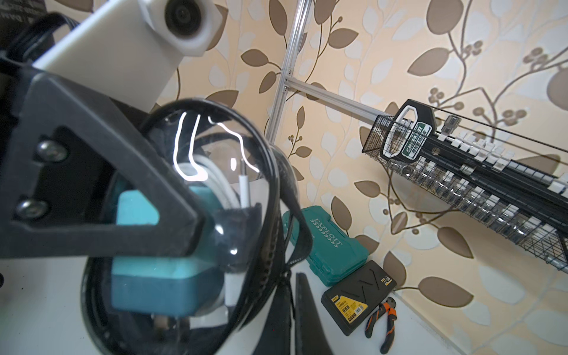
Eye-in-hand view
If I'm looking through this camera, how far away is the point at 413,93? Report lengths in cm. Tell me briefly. About 53.6 cm from the camera.
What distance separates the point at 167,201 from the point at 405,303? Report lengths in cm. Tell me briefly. approx 70.3 cm
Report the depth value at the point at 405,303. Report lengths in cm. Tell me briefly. Close to 56.2 cm.
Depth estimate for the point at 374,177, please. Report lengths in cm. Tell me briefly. Its depth is about 62.3 cm.
